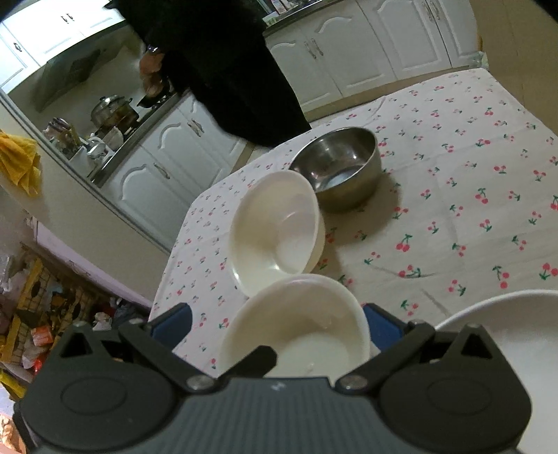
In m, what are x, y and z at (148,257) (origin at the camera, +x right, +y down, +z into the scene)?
(-0.475, 0.046, 0.860)

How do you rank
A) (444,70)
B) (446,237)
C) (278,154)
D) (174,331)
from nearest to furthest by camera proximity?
(174,331), (446,237), (278,154), (444,70)

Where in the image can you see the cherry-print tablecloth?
(471, 174)

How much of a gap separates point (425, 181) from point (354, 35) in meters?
1.500

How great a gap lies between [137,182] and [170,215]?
241mm

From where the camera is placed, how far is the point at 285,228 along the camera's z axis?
26.2 cm

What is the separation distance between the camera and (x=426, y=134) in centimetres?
23.7

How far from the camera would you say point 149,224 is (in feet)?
3.629

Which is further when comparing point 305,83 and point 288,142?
point 305,83

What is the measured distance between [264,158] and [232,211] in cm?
11.3

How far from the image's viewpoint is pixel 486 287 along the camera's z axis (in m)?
0.130

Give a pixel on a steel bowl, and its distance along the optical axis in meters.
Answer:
(338,167), 0.268 meters

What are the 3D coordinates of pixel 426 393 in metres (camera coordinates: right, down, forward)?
(0.035, 0.035, 0.048)

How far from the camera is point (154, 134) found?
116.3 centimetres

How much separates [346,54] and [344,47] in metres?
0.049

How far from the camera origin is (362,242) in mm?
212

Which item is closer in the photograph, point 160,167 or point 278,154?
point 278,154

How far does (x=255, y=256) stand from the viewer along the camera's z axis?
0.254m

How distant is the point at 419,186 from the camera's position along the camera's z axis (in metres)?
0.208
